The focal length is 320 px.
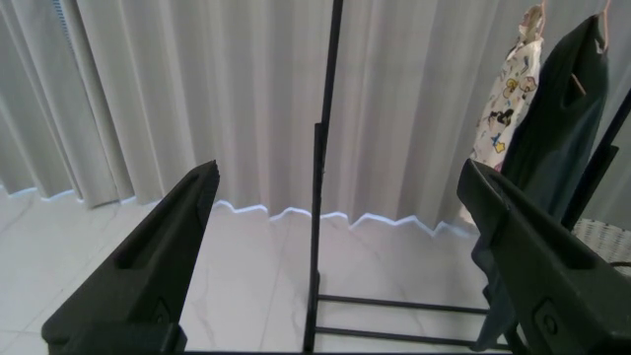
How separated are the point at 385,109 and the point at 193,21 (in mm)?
894

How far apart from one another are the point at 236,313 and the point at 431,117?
115.0 centimetres

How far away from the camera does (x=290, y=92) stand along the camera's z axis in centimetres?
144.3

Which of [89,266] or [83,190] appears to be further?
[83,190]

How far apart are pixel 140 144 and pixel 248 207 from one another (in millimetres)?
616

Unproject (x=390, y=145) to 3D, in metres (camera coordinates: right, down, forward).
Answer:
(0.366, -0.161, 1.525)

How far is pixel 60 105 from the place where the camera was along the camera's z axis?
1.438m

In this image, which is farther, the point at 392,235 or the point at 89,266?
the point at 392,235

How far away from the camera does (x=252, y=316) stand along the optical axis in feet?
3.875

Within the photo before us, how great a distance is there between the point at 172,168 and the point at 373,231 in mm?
1067

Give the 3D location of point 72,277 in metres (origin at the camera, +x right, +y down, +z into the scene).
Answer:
(-0.969, 0.394, 1.271)

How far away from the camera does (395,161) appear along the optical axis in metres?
1.552

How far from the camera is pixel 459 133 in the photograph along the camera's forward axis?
4.679 feet

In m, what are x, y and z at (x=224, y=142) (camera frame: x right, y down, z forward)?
(-0.437, -0.180, 1.564)

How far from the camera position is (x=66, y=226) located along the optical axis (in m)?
1.522

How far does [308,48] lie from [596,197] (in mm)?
1531

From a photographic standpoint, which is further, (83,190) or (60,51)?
(83,190)

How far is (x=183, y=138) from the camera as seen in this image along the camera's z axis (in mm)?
1533

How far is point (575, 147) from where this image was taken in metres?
0.685

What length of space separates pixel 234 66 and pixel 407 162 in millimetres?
907

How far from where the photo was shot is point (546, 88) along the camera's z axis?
0.718 meters
